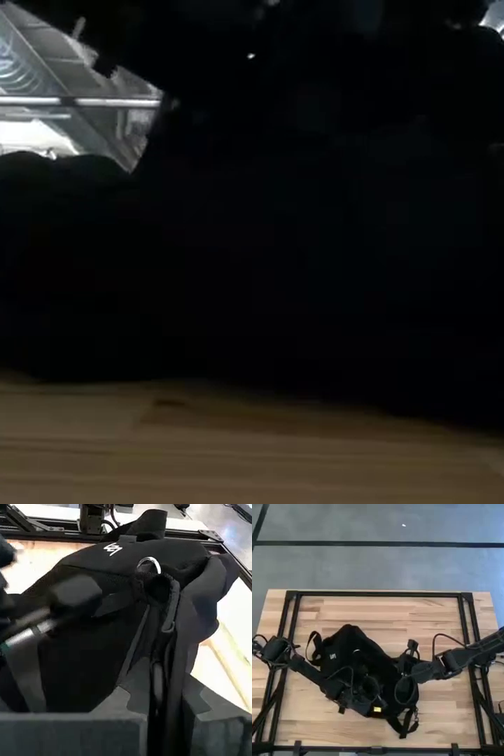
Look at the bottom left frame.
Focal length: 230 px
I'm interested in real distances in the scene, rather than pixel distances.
**Question:** Measure how far pixel (226, 732) and pixel (43, 549) are from each other. Answer in a sentence.
**Answer:** The vector from pixel (226, 732) to pixel (43, 549) has a length of 20.5 inches.

**Question:** camera to pixel (103, 566) distance pls
Answer in a sentence.
**Answer:** In camera coordinates, pixel (103, 566) has a depth of 7.0 inches.

**Question:** Estimate the camera's range to pixel (4, 676). Answer in a sentence.
**Answer:** The distance between the lens and pixel (4, 676) is 5.7 inches.

**Question:** How much is the distance from pixel (4, 676) to pixel (19, 637)? Answer in a sentence.
**Answer:** In the real scene, pixel (4, 676) and pixel (19, 637) are separated by 1.0 inches, point to point.

**Question:** Figure out the depth difference between pixel (105, 586) and the closer pixel (226, 732)
Answer in a sentence.
**Answer:** The camera's distance to pixel (105, 586) is greater than its distance to pixel (226, 732) by 5.2 inches.

**Question:** How much is the distance from pixel (105, 586) to pixel (64, 603)? Answer in a sentence.
**Answer:** The distance of pixel (105, 586) from pixel (64, 603) is about 1.3 inches.

**Question:** What is the distance between the camera and pixel (64, 603)? Answer in a sentence.
**Answer:** The distance between the lens and pixel (64, 603) is 6.3 inches.

**Question:** From this vantage point, how far off is pixel (19, 637)? Answer in a sentence.
**Answer:** The depth of pixel (19, 637) is 5.8 inches.

